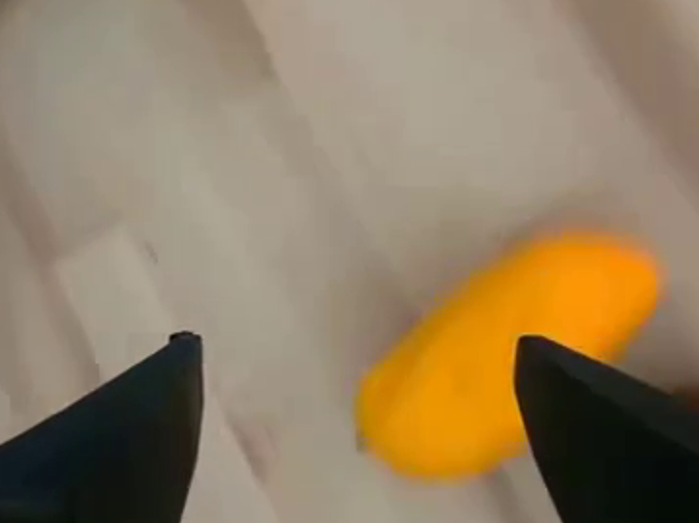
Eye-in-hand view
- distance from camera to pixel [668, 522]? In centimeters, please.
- Approx. 7.2 centimeters
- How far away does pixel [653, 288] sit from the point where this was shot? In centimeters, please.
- Approx. 22.1 centimeters
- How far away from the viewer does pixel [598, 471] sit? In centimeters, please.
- Approx. 8.4 centimeters
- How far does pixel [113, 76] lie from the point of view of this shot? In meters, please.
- Approx. 0.275 meters
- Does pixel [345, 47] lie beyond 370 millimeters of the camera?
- No
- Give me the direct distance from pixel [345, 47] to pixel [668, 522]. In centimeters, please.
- Approx. 22.7 centimeters
